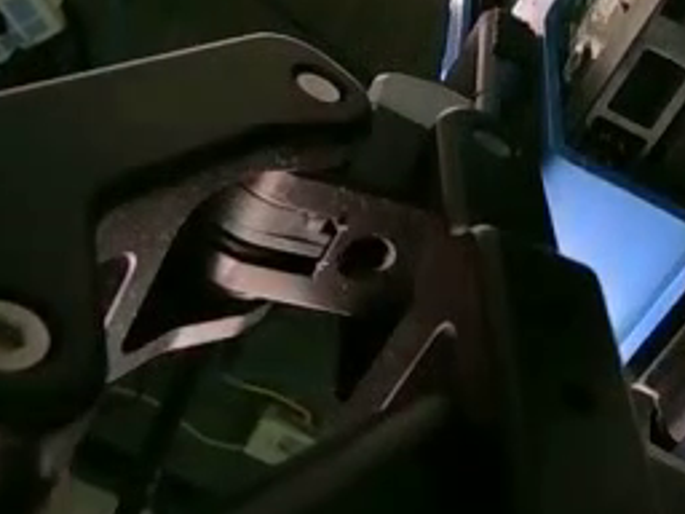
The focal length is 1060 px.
(1) what's the real distance point (161, 258) to point (362, 36)
Report lengths in cm. Round it.
Solution: ~132 centimetres.
(2) I'd like the distance from the camera to point (161, 258). Report lengths in cm. Round it.
Solution: ~10 centimetres.
(3) What's the camera's distance to point (640, 22)? Report lengths in cm. Round it.
Solution: ~12 centimetres.
(4) hey which is further back, point (226, 84) or point (571, 378)
Solution: Point (226, 84).
